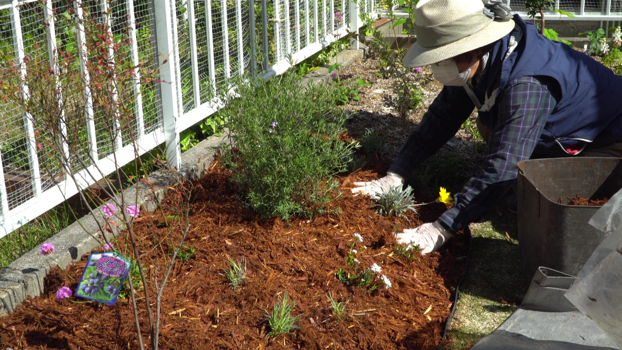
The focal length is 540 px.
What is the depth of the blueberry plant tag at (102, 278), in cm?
223.0
